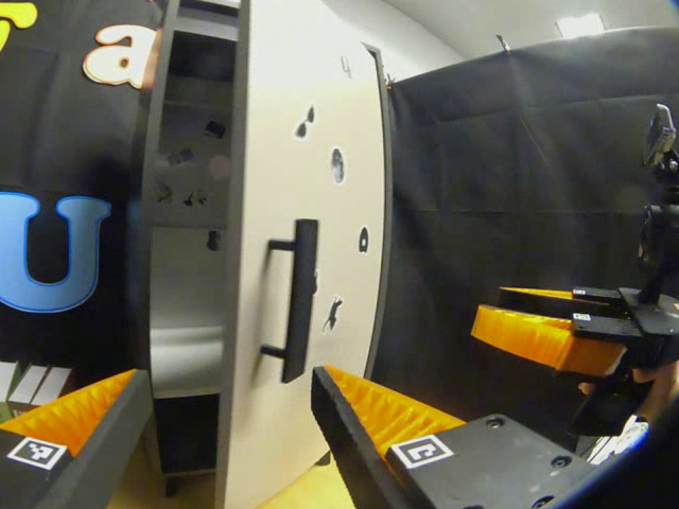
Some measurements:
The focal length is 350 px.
The camera sees the spot at pixel (403, 12) at a depth of 164.8 centimeters.
In this image, the depth of the pale shelf at (187, 357) is roughly 50.1 centimeters.
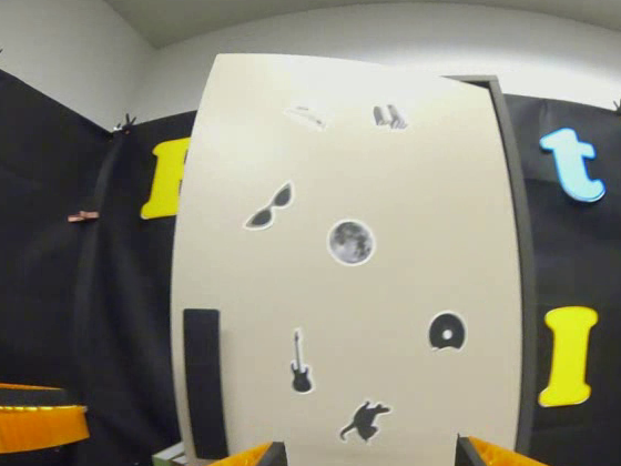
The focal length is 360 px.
The camera sees the spot at pixel (465, 66) at a depth of 108.7 centimeters.
In this image, the depth of the door at (362, 321) is roughly 32.7 centimeters.
